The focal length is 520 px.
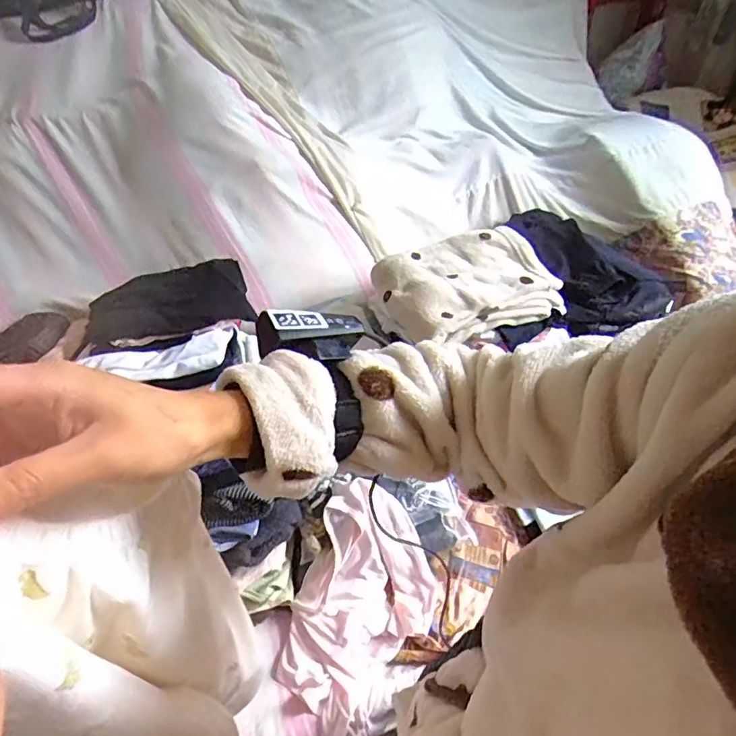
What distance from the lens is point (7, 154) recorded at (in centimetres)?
96.0

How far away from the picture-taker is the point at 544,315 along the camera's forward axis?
100.7 cm

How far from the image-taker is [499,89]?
2.045 m

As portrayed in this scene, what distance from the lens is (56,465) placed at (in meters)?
0.217

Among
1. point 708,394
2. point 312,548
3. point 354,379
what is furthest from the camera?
point 312,548

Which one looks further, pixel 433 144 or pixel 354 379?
pixel 433 144

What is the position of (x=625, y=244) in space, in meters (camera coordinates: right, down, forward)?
(0.821, -0.395, 1.644)

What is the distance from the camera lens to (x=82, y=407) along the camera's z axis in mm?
227

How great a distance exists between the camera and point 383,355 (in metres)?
0.354

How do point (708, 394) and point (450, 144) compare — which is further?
point (450, 144)

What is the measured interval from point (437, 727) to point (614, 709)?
0.262 metres

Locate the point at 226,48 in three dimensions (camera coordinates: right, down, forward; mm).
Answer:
(-316, -716, 1154)

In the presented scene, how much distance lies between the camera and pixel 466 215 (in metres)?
1.647

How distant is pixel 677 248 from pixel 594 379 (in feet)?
5.023

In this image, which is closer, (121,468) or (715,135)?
(121,468)

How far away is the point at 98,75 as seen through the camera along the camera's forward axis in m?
1.015

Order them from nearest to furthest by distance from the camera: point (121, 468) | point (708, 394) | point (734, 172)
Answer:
point (708, 394) → point (121, 468) → point (734, 172)

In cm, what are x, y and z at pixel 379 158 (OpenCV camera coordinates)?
(3.0, -55.9, 137.5)

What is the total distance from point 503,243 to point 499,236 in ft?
0.064

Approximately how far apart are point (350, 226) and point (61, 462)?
1.030 meters

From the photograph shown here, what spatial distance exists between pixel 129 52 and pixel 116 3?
0.123 metres

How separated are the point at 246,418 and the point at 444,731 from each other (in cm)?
29.5

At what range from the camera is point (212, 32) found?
3.736ft
